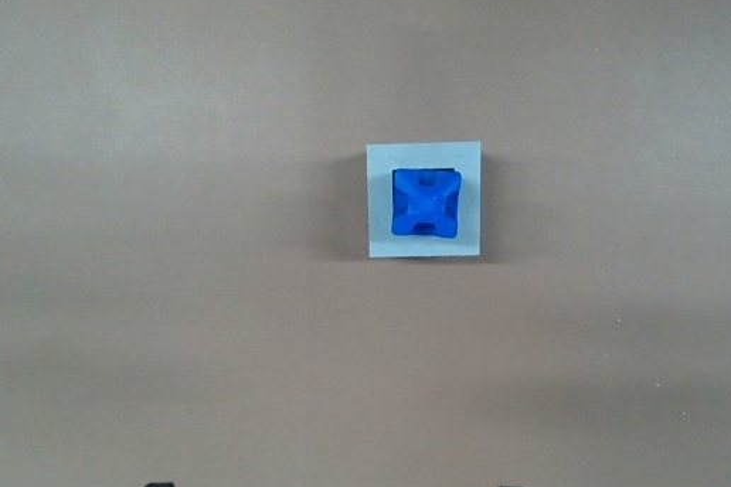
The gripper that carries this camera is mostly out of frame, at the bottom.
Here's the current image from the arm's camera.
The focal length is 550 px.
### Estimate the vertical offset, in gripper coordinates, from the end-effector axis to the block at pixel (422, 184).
Up 106 millimetres.

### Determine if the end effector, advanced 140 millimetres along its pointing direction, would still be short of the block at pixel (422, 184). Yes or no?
Yes.

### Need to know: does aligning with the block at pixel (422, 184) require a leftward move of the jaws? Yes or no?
No.

